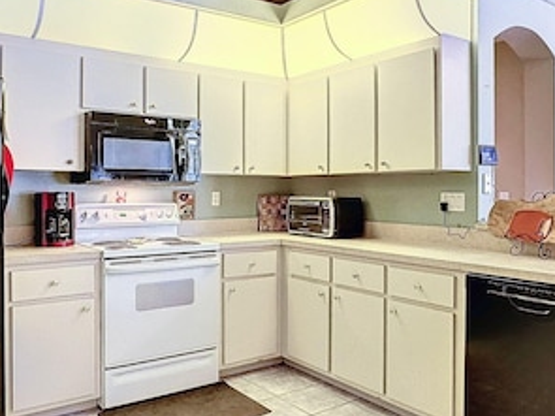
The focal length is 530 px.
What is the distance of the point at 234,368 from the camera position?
3560mm

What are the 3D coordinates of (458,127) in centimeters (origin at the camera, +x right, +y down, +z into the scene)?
(104, -48, 322)

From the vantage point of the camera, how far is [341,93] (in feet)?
12.0

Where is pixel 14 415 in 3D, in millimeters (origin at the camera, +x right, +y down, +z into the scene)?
(-1369, 1065, 2678)

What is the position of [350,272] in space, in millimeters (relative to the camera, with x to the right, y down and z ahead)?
(416, 372, 3219)

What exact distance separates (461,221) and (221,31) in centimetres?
203

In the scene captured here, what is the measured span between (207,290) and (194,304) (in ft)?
0.39

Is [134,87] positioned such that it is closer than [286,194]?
Yes

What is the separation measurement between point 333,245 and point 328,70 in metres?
1.27

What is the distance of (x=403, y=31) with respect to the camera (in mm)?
3229

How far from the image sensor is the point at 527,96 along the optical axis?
175 inches

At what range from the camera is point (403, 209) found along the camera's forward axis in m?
3.71

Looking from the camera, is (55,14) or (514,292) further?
(55,14)

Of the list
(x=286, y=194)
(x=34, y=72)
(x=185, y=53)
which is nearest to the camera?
(x=34, y=72)

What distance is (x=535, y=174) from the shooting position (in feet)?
15.1

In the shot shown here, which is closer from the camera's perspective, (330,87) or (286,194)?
(330,87)

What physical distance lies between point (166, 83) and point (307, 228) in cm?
141

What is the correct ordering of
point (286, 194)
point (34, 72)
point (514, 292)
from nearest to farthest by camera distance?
point (514, 292) → point (34, 72) → point (286, 194)

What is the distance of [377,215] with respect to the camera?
12.7 ft

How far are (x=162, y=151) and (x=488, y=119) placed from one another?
206cm

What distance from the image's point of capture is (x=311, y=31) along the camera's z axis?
373 centimetres

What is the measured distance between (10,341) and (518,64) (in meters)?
4.44

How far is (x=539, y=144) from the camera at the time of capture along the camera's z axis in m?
4.44
